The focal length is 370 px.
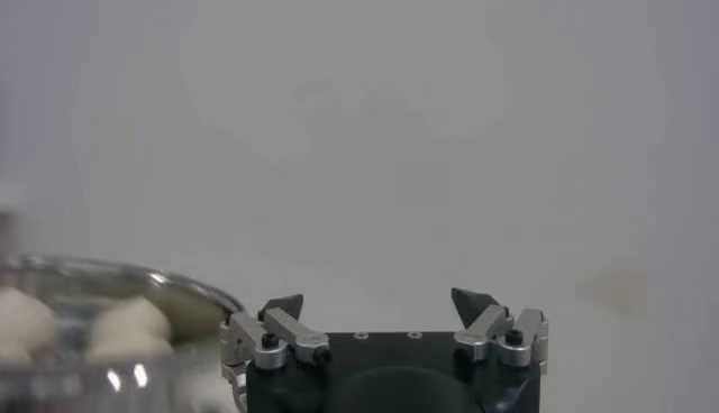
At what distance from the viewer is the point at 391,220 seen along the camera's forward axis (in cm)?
58.4

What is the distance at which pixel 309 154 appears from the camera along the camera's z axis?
665 millimetres

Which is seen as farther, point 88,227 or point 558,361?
point 88,227

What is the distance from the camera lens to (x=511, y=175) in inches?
21.75

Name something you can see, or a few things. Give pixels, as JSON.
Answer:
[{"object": "steamer", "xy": [67, 383]}]

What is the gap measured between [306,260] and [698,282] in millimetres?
556

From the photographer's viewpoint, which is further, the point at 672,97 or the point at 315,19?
the point at 315,19

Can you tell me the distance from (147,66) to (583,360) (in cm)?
95.1

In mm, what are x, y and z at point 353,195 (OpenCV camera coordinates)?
(-17, -24, 605)

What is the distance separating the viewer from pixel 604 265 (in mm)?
515

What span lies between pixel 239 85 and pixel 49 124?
18.33 inches

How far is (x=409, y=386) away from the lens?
0.126 m

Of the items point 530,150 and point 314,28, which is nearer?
point 530,150

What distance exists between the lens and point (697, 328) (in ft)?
1.600

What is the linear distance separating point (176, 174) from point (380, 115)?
1.389 ft

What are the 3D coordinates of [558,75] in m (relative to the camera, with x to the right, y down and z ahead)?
(0.292, -0.202, 0.553)

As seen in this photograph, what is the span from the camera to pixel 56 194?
2.612 feet

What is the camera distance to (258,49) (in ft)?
2.371
